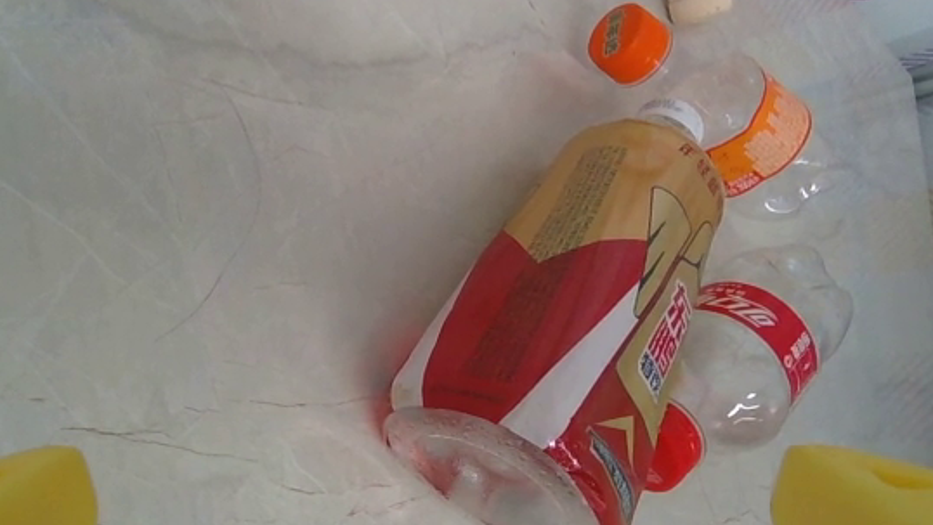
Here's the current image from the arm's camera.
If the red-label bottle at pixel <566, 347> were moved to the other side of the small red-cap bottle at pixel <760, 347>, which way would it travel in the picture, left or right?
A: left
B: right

B

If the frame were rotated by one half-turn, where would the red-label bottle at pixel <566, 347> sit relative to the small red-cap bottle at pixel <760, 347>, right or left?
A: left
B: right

B

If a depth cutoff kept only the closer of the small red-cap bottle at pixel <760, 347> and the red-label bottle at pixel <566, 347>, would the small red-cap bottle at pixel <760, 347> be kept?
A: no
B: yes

A

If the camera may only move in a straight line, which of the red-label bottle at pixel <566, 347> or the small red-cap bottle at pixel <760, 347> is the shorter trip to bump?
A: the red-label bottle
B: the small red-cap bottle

A

